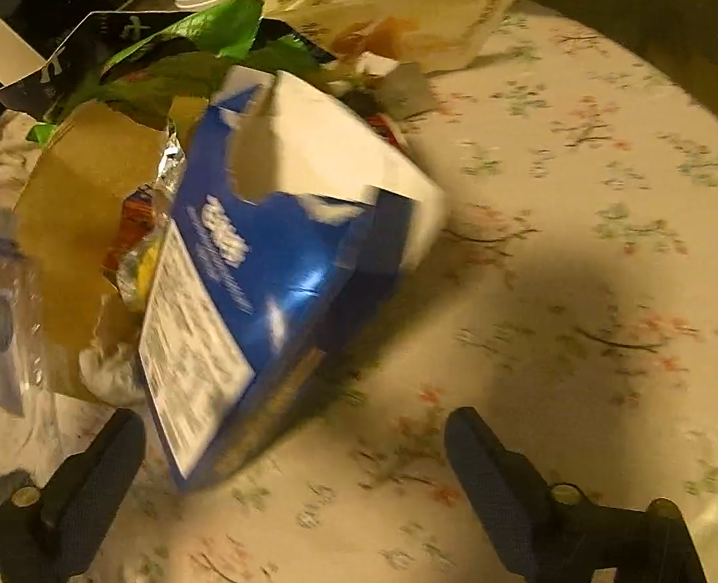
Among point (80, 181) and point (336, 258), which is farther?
point (80, 181)

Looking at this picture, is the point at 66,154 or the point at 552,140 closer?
the point at 66,154

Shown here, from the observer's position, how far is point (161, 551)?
173 millimetres

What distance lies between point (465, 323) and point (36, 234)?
0.228 metres

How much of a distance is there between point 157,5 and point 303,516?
53.3cm

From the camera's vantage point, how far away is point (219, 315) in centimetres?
12.2

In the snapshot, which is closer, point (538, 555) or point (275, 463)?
point (538, 555)

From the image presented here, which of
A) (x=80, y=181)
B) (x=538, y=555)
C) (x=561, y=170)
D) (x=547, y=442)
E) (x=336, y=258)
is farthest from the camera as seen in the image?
(x=561, y=170)

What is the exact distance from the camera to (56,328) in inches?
7.07

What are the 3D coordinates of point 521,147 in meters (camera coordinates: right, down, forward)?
(0.099, -0.084, 0.215)

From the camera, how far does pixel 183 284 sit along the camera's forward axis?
140 millimetres

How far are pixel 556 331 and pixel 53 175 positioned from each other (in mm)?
265

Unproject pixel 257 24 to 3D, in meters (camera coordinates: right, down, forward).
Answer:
(-0.034, -0.100, 0.123)

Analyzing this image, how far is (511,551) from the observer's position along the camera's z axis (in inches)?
2.75

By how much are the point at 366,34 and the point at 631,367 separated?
8.59 inches

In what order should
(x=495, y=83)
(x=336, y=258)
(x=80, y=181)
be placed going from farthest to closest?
(x=495, y=83)
(x=80, y=181)
(x=336, y=258)

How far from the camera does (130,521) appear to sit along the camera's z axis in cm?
18.6

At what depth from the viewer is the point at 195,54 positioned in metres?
0.126

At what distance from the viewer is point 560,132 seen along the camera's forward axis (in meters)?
0.211

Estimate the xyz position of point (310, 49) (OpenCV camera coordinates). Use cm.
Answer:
(-1.8, -10.7, 15.4)

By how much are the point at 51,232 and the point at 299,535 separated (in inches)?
8.06

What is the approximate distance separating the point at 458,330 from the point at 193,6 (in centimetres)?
27.0

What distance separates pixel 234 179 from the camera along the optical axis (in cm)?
11.5
